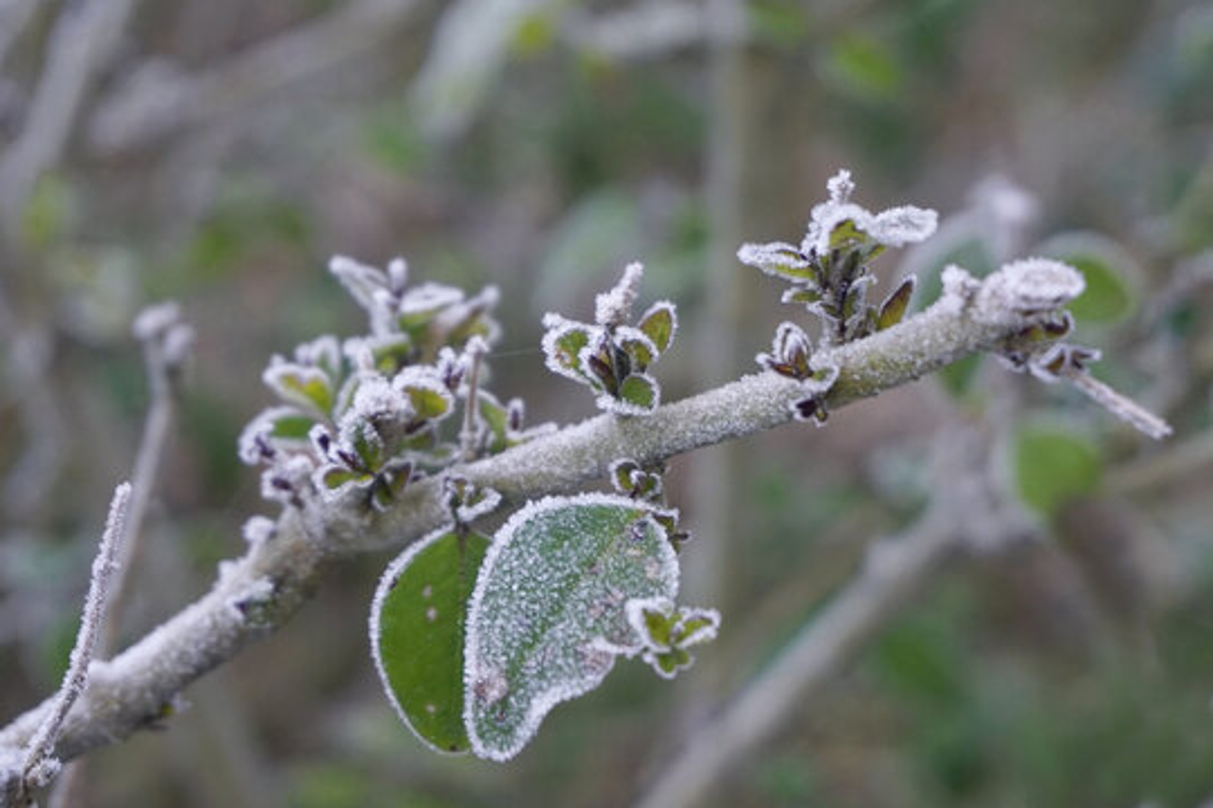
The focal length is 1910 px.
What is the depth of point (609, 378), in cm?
18.9
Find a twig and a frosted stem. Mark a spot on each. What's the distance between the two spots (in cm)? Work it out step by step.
Twig: at (153, 438), depth ≈ 24.7 cm
Frosted stem: at (81, 649), depth ≈ 18.1 cm
Offset in the image plane ≈ 2.1 cm
Depth offset = 24.7 - 18.1 = 6.6 cm
Straight-line distance = √(offset in the image plane² + depth offset²) = √(2.1² + 6.6²) = 6.9 cm
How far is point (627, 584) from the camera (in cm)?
19.2
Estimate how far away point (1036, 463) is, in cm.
33.2
